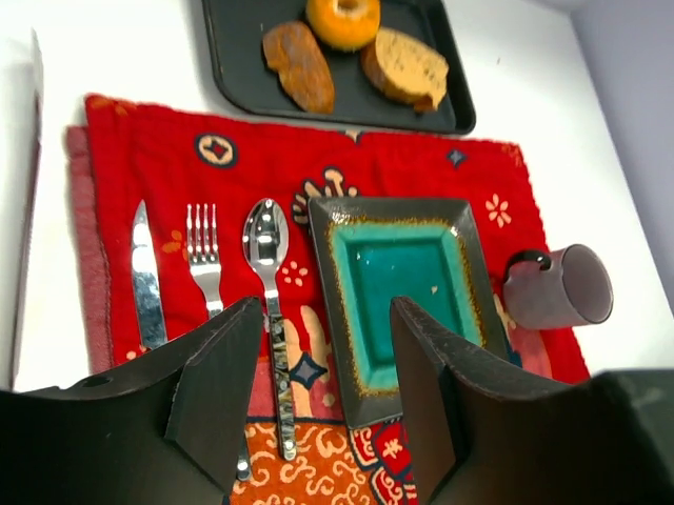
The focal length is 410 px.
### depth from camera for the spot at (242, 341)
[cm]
about 12.0 centimeters

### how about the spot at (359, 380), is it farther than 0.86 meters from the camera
no

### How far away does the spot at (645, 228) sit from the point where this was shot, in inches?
about 28.8 inches

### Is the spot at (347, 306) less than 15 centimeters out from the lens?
no

